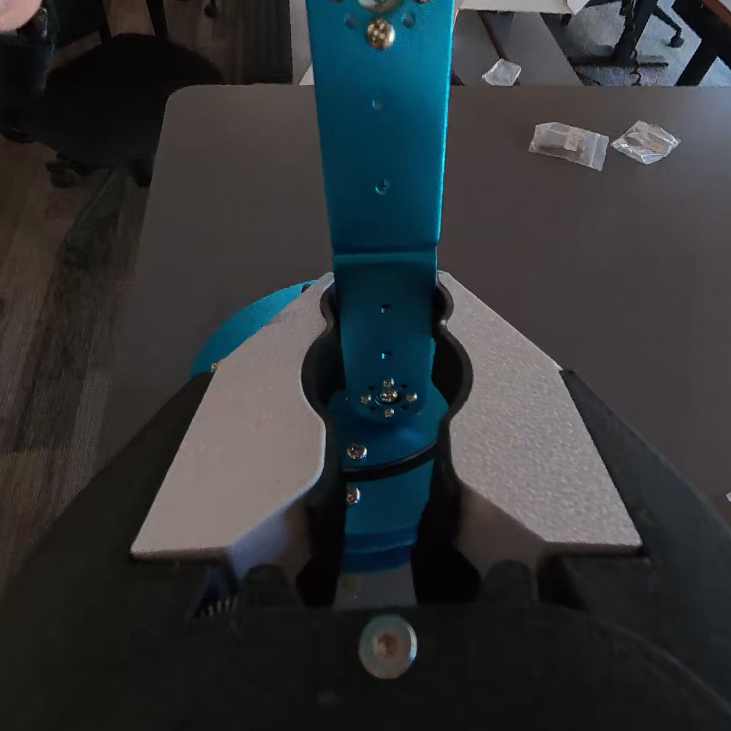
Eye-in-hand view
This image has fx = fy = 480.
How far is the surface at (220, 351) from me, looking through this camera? About 20 cm from the camera.
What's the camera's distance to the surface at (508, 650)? Approximately 5 cm.
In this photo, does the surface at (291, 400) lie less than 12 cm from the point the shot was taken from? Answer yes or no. Yes.
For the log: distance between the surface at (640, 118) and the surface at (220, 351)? Around 43 cm, point to point.
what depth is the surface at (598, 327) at The camera is 29 cm from the surface at (598, 327).
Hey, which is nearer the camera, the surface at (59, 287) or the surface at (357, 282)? Going with the surface at (357, 282).
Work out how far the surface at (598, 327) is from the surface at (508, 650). Approximately 28 cm.
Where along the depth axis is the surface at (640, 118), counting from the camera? About 40 cm.
